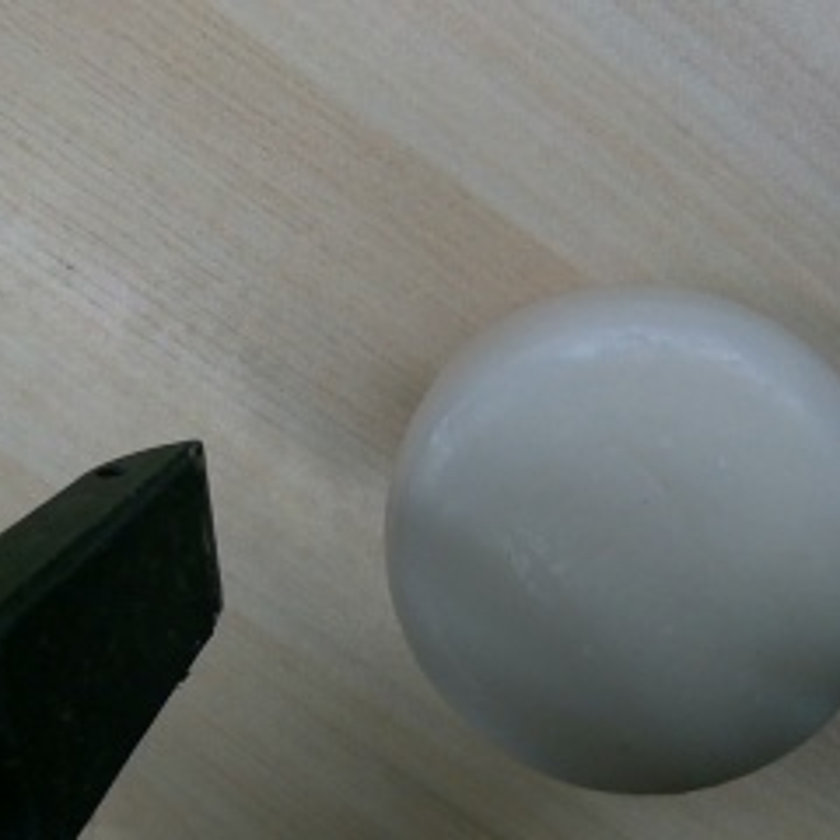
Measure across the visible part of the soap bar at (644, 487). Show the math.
Real size ≈ 6.5 cm
Edges: (644, 288), (644, 792)
Size in pixels = 792 - 288 = 504 px
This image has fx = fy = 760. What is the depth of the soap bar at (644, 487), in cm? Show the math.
Distance = focal length · real size / size in pixels = 760 · 6.5 / 504 = 9.8 cm
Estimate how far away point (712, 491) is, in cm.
9.1
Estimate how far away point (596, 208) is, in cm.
11.9
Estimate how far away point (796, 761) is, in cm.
13.6
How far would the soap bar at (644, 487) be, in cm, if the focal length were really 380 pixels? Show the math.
Distance = focal length · real size / size in pixels = 380 · 6.5 / 504 = 4.9 cm
